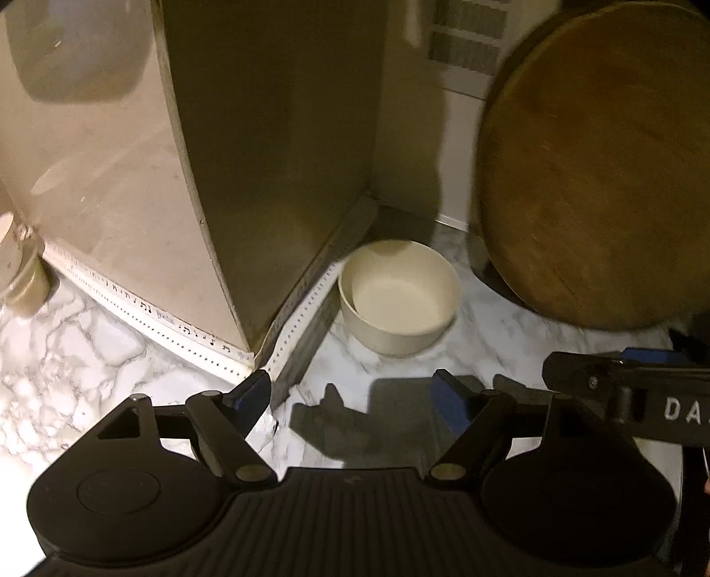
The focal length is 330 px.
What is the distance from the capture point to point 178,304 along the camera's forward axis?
0.215 m

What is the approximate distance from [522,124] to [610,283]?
20.3 cm

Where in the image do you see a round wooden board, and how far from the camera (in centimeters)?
(598, 168), 19.3 centimeters

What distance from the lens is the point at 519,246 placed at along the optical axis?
0.279 metres

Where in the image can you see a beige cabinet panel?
(275,147)

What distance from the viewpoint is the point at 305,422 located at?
0.881ft

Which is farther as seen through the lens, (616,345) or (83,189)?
(616,345)

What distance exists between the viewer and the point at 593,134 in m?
0.174

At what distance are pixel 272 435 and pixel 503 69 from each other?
13.70 inches

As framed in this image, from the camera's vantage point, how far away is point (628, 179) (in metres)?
0.188

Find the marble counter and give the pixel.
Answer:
(510, 346)

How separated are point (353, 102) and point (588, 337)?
0.370m

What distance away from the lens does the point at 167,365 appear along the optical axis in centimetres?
29.0

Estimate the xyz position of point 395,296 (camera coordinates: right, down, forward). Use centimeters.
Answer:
(4.7, 0.0, 35.9)

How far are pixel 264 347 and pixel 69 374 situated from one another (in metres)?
0.261

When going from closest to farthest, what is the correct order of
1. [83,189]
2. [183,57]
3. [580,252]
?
[183,57] < [83,189] < [580,252]

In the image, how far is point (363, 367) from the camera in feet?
1.003

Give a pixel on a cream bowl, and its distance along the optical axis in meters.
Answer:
[399,297], 0.358 meters

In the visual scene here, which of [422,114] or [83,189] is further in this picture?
[422,114]

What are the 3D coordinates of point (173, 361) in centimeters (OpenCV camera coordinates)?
(-17.5, 6.4, 28.9)

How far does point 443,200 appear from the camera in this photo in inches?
13.65
